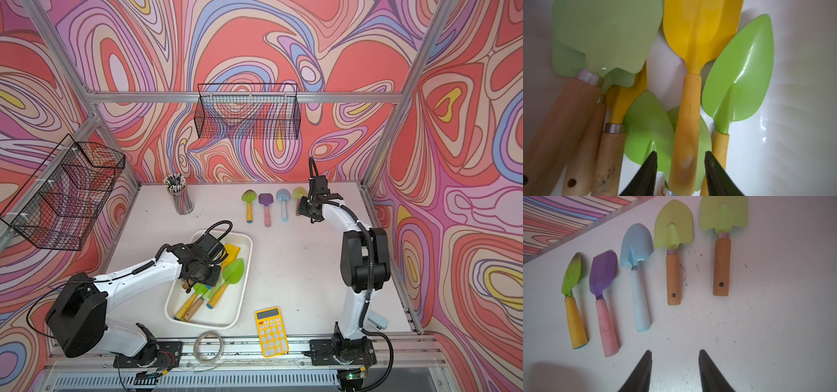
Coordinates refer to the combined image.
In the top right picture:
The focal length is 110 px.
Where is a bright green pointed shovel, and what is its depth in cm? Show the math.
Pixel: (740, 76)
Endpoints: (710, 71), (763, 101)
Apparent size = √((763 - 710)² + (101 - 71)²) = 61 px
Real size ≈ 6.4 cm
Depth = focal length × real size / apparent size = 110 × 6.4 / 61 = 11.5 cm
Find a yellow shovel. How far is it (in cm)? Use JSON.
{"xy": [690, 102], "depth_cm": 9.8}
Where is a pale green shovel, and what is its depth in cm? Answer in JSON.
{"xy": [604, 37], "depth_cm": 8.6}
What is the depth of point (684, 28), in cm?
10.1
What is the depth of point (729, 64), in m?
0.103
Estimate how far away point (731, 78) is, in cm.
10.8
